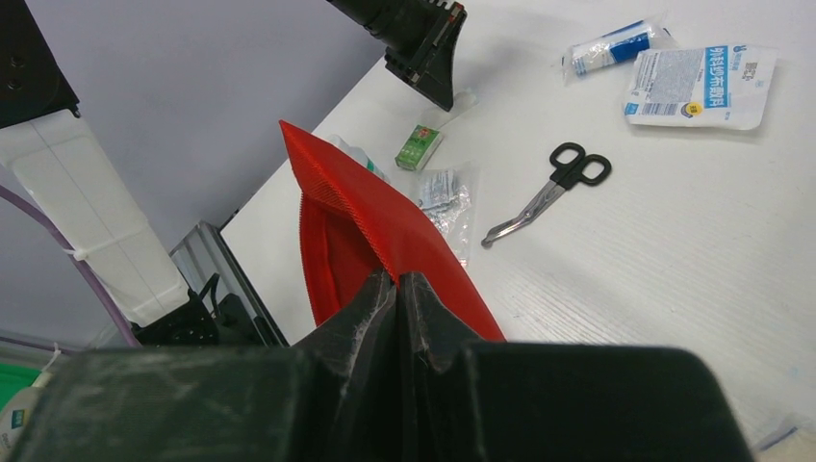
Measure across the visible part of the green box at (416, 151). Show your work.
Actual size ≈ 6.1 cm
Edges: (405, 168), (431, 129)
Size in the image = sqrt((431 - 405)^2 + (168 - 129)^2) = 47 px
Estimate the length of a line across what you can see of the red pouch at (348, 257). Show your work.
Actual size ≈ 6.7 cm
Edges: (306, 284), (422, 212)
Size in the image = sqrt((422 - 306)^2 + (284 - 212)^2) = 137 px
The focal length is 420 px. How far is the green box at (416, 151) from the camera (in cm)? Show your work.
Depth = focal length * actual size / size in the image = 420 * 6.1 / 47 = 54.5 cm
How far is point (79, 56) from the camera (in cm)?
49.3
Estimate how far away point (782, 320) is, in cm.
29.0
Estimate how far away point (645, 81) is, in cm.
41.3
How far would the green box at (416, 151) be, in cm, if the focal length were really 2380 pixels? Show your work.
Depth = focal length * actual size / size in the image = 2380 * 6.1 / 47 = 308.9 cm
